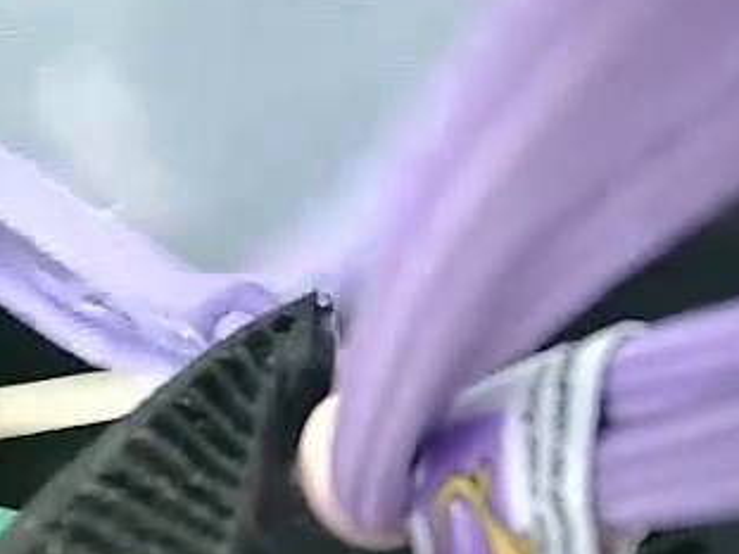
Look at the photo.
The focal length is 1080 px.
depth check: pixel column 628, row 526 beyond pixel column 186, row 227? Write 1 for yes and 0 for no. 0
